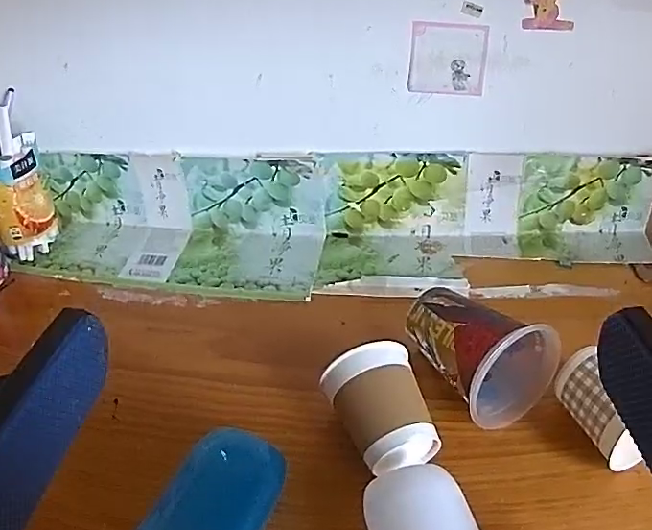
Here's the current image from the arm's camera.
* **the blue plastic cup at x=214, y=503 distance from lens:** 0.35 m
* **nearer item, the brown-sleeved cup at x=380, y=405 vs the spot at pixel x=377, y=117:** the brown-sleeved cup at x=380, y=405
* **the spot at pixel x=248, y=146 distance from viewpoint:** 0.60 m
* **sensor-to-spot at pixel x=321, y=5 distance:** 0.50 m
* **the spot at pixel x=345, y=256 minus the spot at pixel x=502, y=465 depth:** 0.21 m
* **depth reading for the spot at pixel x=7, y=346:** 0.54 m
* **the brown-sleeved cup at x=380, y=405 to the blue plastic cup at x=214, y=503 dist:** 0.13 m
